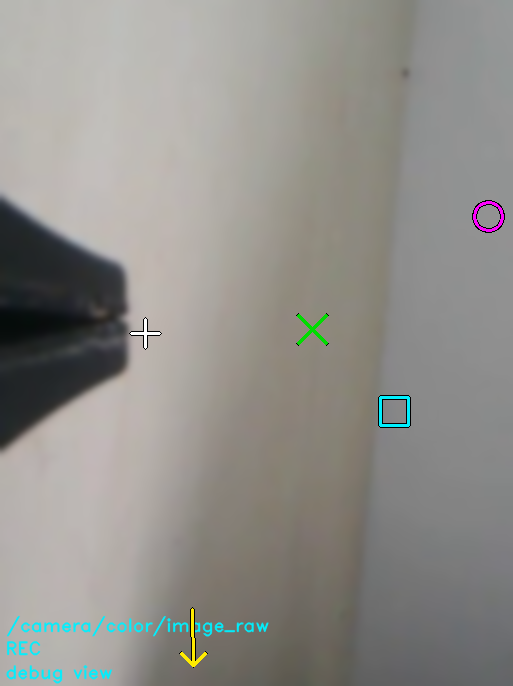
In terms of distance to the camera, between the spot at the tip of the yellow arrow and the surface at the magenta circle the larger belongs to the surface at the magenta circle.
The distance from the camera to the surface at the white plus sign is 46.2 cm.
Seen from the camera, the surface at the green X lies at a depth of 61.0 cm.
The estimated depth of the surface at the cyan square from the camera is 69.2 cm.
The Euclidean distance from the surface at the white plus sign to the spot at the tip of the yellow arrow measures 18.8 cm.
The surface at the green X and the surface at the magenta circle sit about 16.5 cm from each other.
